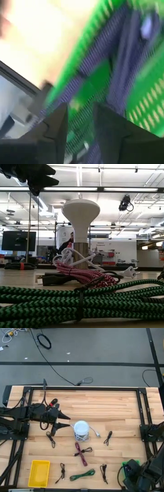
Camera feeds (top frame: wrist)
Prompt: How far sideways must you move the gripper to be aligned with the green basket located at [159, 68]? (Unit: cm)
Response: Right by 9.9 cm.

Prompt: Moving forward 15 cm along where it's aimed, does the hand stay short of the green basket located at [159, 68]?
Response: Nope.

